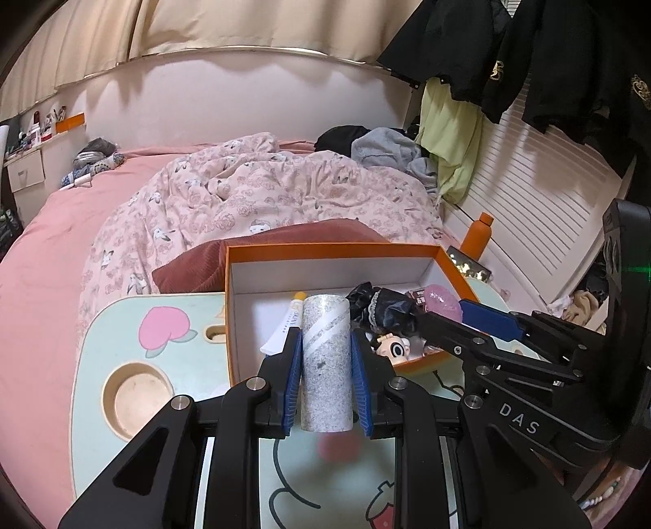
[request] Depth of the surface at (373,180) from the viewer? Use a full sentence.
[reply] The distance between the lens and the surface at (373,180) is 0.893m.
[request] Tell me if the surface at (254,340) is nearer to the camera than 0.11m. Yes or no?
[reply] No.
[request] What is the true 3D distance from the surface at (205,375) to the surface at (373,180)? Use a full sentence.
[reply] The surface at (205,375) and the surface at (373,180) are 0.880m apart.
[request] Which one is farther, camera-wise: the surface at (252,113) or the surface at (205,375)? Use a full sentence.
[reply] Of the two, the surface at (252,113) and the surface at (205,375), the farther is the surface at (252,113).
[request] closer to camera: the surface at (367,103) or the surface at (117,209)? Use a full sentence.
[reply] Between the surface at (367,103) and the surface at (117,209), the one closer to the camera is the surface at (117,209).
